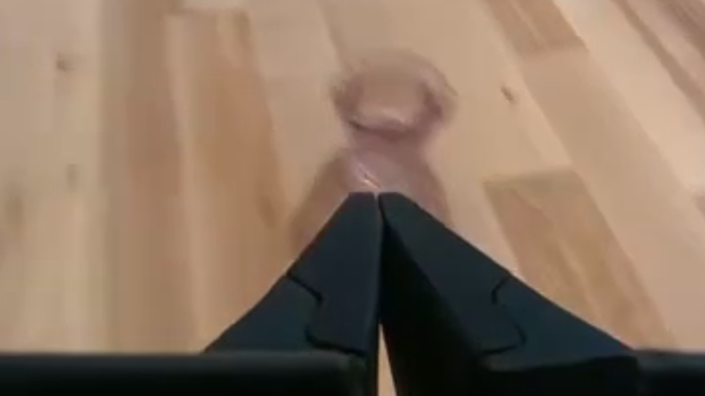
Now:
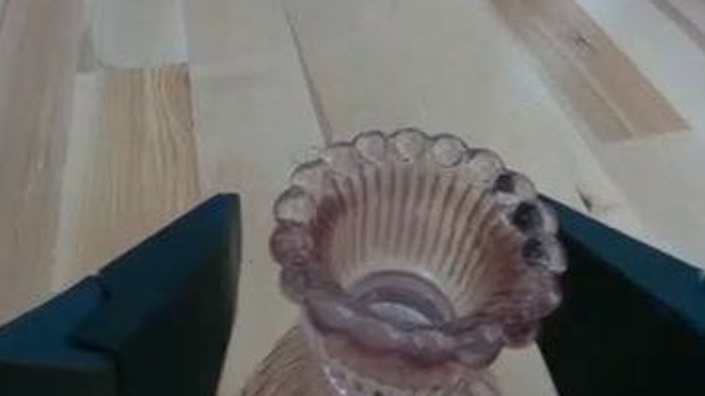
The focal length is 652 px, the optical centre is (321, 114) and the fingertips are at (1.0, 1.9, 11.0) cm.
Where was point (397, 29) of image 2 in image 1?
out of view
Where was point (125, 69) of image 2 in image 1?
[202, 12]
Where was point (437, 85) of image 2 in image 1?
[416, 21]
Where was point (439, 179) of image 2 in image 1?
[409, 79]
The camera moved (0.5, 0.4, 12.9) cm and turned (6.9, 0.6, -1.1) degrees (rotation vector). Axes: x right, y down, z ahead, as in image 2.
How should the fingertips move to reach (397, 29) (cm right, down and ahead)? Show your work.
Match in image 1: out of view, so can't triangulate
Estimated depth ≈ 29.3 cm
Right of the camera = (x − centre x) × depth / focal length = (397 − 321) × 29.3 / 652 = 3.4 cm
Down from the camera = (y − centre y) × depth / focal length = (29 − 114) × 29.3 / 652 = -3.8 cm
Offset = (right, down, depth) − fingertips = (3.4, -3.8, 29.3) − (1.0, 1.9, 11.0) = (2.4, -5.7, 18.3) cm
Would closing now pinch that exact spot? no
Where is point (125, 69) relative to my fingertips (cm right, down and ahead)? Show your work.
Match in image 1: (202, 12)
Lens distortion: small
Corrected for the turn = (202, 12) rotated by (-6.9, -0.6, 1.1) degrees = (198, 89)
Parallax in x = 198 − 125 = 73 px
Pixels from centre = 198 − 321 = -123 px
Depth = (focal length × move right − pixels from centre × move ahead) / parallax = (652 × 0.5 − (-123) × 12.9) / 73 = (326 − (-1586.7)) / 73 = 1912.7 / 73 = 26.2 cm
Right of the camera = (x − centre x) × depth / focal length = (125 − 321) × 26.2 / 652 = -7.9 cm
Down from the camera = (y − centre y) × depth / focal length = (69 − 114) × 26.2 / 652 = -1.8 cm
Offset = (right, down, depth) − fingertips = (-7.9, -1.8, 26.2) − (1.0, 1.9, 11.0) = (-8.9, -3.7, 15.2) cm
Would closing now pinch that exact spot? no
